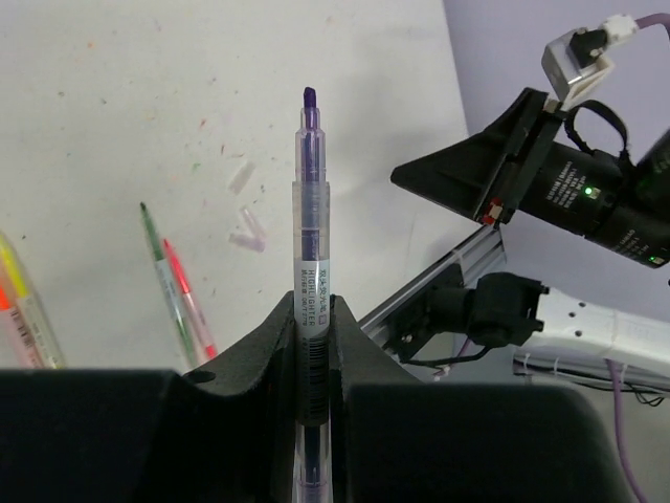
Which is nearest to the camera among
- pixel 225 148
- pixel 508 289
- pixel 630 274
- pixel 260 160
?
pixel 225 148

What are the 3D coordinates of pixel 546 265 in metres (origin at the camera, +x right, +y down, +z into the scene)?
(0.397, 0.021, 0.757)

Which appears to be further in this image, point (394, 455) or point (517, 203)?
point (517, 203)

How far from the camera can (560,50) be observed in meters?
0.29

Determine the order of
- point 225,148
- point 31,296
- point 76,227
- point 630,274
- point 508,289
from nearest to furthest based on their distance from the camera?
point 31,296 < point 76,227 < point 225,148 < point 508,289 < point 630,274

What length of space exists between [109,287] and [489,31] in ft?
2.26

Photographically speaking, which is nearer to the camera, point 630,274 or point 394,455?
point 394,455

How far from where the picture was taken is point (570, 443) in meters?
0.03

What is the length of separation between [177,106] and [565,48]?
0.977 ft

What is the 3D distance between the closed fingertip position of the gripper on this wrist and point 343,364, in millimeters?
66

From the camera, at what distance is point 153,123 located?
0.32m

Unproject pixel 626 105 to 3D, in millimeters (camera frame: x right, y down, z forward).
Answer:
(428, -217, 592)

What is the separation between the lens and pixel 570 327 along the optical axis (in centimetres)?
45.2

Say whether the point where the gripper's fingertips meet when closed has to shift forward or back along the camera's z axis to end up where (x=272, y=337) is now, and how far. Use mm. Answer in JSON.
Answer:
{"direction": "back", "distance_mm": 49}

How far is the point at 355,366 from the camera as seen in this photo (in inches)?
3.28

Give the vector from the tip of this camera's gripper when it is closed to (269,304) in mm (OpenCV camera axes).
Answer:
(-56, 31, 245)

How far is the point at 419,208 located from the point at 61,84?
1.457 feet

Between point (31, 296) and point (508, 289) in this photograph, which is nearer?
point (31, 296)

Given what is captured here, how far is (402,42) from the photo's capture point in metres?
0.57

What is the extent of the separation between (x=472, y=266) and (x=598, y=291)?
0.758 ft

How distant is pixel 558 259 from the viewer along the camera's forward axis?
2.422 feet

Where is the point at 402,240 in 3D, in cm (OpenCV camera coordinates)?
(9.4, -1.9, 55.8)

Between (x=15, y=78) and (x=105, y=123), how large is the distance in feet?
0.18

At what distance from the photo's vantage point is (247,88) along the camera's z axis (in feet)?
1.25

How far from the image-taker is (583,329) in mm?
450

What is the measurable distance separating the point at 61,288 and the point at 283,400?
24.7cm

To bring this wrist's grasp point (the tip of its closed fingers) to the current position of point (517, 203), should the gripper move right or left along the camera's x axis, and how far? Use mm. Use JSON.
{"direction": "right", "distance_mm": 135}
